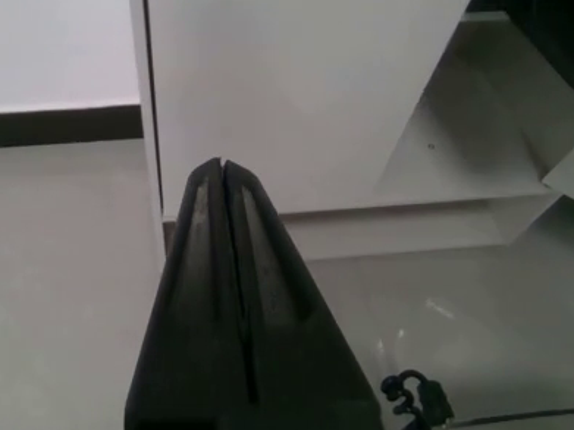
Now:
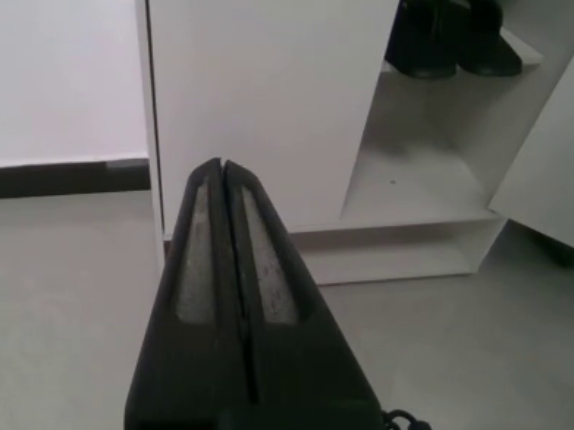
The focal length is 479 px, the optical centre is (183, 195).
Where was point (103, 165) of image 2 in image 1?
[91, 112]
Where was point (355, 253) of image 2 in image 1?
[379, 221]
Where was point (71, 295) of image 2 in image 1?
[57, 270]
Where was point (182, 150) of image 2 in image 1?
[188, 127]
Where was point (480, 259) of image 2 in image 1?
[519, 232]
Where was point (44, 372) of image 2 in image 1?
[31, 362]
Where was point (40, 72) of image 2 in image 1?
[6, 3]
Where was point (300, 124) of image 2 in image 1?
[339, 95]
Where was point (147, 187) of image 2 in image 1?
[142, 136]
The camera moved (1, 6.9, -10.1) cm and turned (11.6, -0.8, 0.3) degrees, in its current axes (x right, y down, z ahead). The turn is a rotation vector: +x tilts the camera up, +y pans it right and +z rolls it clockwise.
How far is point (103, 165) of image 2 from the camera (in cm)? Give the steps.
In image 1: (91, 112)
Lens distortion: small
With the camera's turn undone = (91, 112) rotated by (-11.6, 0.8, -0.3) degrees = (99, 210)
Disparity in y = 210 - 165 = 45 px
Pixels from centre = 210 - 195 = 15 px
Depth = (focal length × move down - pixels from centre × move ahead) / disparity = (479 × 6.9 - 15 × (-10.1)) / 45 = (3305.1 - (-151.5)) / 45 = 3456.6 / 45 = 76.8 cm
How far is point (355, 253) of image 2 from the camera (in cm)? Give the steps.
In image 1: (379, 221)
Lens distortion: small
With the camera's turn undone = (379, 221) rotated by (-11.6, 0.8, -0.3) degrees = (394, 320)
Disparity in y = 320 - 253 = 67 px
Pixels from centre = 320 - 195 = 125 px
Depth = (focal length × move down - pixels from centre × move ahead) / disparity = (479 × 6.9 - 125 × (-10.1)) / 67 = (3305.1 - (-1262.5)) / 67 = 4567.6 / 67 = 68.2 cm
